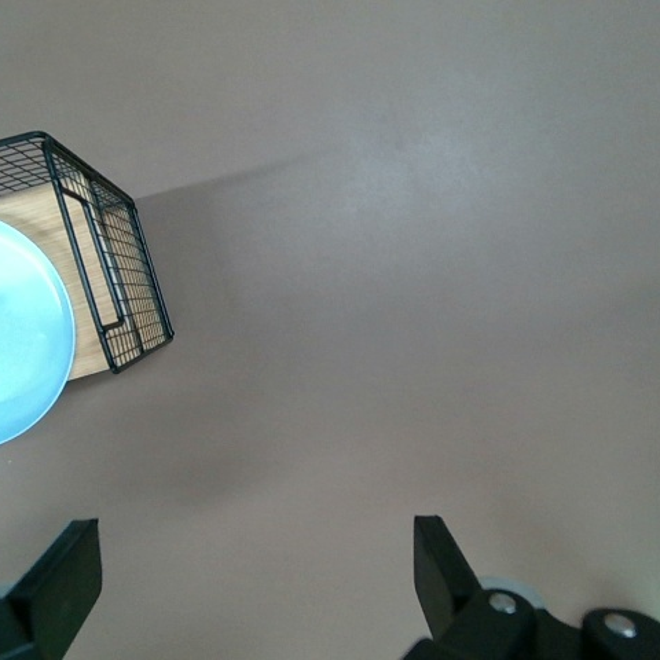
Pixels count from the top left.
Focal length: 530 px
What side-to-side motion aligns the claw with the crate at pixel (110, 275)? Left by 0.121 meters
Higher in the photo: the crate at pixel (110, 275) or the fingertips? The crate at pixel (110, 275)
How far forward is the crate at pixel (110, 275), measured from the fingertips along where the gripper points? About 0.241 meters
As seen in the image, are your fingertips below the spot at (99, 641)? No
